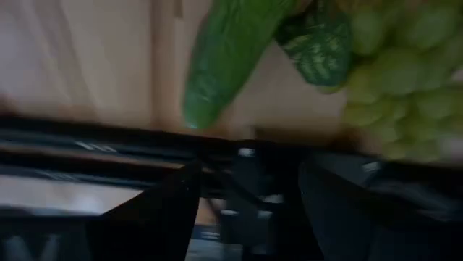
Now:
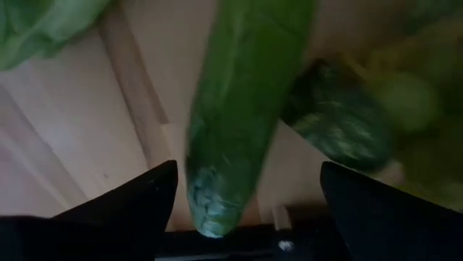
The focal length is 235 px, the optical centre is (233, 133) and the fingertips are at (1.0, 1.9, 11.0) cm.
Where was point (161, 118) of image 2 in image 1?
[177, 13]
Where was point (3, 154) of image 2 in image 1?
out of view
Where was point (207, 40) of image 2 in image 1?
out of view
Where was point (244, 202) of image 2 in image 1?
[225, 101]
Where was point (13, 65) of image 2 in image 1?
out of view
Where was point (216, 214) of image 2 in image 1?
[205, 100]
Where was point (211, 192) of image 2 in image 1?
[212, 77]
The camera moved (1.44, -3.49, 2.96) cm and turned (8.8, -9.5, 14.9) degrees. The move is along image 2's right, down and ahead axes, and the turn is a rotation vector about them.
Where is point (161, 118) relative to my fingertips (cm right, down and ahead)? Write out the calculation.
Same point in image 1: (177, 13)
Lens distortion: small
With the camera's turn undone = (177, 13) rotated by (-8.8, 9.5, -14.9) degrees = (197, 70)
Shift in y = 70 - 118 = -48 px
Pixels from centre = 70 - 133 = -63 px
Depth = (focal length × move down - pixels from centre × move ahead) / shift = (235 × (-3.49) - (-63) × 2.96) / (-48) = (-820.15 - (-186.48)) / (-48) = -633.67 / (-48) = 13.2 cm
Right of the camera = (x - centre x) × depth / focal length = (161 - 233) × 13.2 / 235 = -4.0 cm
Down from the camera = (y - centre y) × depth / focal length = (118 - 133) × 13.2 / 235 = -0.8 cm
From the fingertips = (right, down, depth) - fingertips = (-4.0, -0.8, 13.2) - (1.0, 1.9, 11.0) = (-5.0, -2.7, 2.2) cm
If I closed now, would that point be between the fingertips? no
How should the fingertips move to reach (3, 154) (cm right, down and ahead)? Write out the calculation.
Same point in image 1: out of view, so can't triangulate
Estimated depth ≈ 13.6 cm
Right of the camera = (x - centre x) × depth / focal length = (3 - 233) × 13.6 / 235 = -13.3 cm
Down from the camera = (y - centre y) × depth / focal length = (154 - 133) × 13.6 / 235 = 1.2 cm
From the fingertips = (right, down, depth) - fingertips = (-13.3, 1.2, 13.6) - (1.0, 1.9, 11.0) = (-14.3, -0.7, 2.6) cm
If I closed now, would that point be between the fingertips? no
